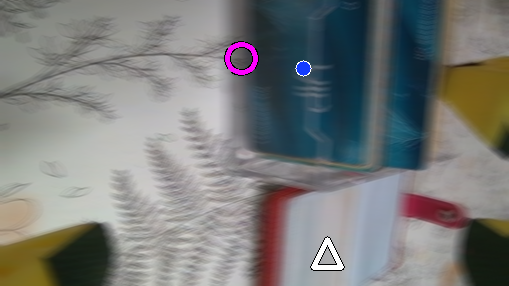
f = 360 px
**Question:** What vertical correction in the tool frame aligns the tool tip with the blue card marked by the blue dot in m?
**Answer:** up: 0.019 m

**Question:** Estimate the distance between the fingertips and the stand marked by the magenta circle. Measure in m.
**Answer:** approx. 0.099 m

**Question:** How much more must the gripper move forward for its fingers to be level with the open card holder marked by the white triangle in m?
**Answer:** approx. 0.096 m

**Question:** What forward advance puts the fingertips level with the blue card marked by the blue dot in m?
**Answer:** approx. 0.076 m

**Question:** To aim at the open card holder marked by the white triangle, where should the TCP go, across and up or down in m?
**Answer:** right: 0.029 m / down: 0.114 m

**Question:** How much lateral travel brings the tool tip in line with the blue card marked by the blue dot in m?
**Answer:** right: 0.008 m

